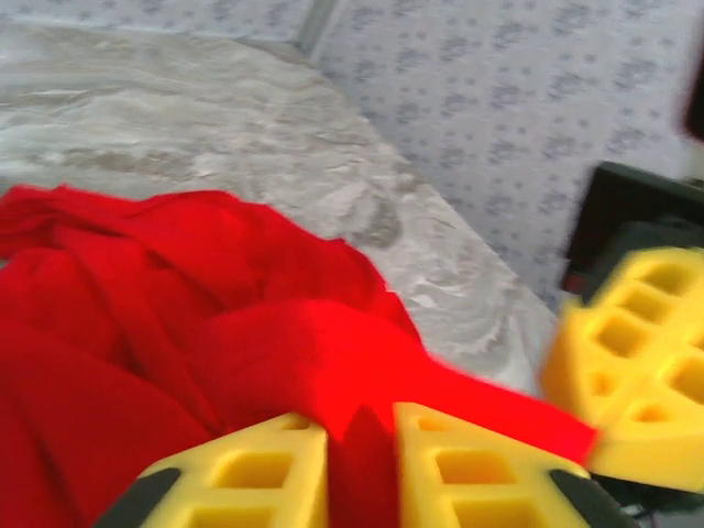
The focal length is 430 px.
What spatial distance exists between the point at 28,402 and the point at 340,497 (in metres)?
0.216

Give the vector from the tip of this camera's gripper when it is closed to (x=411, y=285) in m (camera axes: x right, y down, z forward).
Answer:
(0.065, -0.010, 0.435)

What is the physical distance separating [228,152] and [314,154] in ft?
0.427

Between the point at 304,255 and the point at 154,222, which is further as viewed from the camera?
the point at 304,255

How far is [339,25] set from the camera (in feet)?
2.604

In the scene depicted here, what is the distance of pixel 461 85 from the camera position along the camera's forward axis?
2.314ft

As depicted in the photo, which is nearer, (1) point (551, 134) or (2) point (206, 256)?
(2) point (206, 256)

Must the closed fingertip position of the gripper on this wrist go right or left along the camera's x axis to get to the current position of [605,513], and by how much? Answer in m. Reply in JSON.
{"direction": "right", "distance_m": 0.030}

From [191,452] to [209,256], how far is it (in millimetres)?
279

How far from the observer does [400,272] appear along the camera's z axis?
534 millimetres

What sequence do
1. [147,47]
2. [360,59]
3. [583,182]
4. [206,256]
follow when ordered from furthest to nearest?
[360,59] > [583,182] > [147,47] > [206,256]

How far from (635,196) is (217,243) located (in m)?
0.288

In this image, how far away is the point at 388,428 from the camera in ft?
0.269

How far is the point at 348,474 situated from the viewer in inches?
3.07

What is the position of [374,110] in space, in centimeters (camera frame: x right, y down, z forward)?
(3.2, -29.0, 81.1)

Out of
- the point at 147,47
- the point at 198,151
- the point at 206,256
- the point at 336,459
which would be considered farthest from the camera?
the point at 147,47

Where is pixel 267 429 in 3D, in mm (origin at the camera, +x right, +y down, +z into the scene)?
(-16, 29, 76)

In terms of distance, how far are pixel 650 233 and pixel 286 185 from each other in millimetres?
438

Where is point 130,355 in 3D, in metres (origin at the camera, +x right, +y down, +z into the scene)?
(-0.144, 0.058, 0.271)

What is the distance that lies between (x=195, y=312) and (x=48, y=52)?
1.186 ft

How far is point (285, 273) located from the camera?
0.366 m

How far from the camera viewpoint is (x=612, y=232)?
15.7 cm

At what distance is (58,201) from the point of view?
0.313 meters

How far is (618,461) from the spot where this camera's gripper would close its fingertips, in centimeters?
6.4

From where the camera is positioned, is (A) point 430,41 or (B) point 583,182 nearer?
(B) point 583,182

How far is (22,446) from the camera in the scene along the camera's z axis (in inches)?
8.35

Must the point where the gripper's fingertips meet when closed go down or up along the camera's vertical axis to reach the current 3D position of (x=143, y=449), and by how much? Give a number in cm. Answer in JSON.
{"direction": "down", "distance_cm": 7.0}
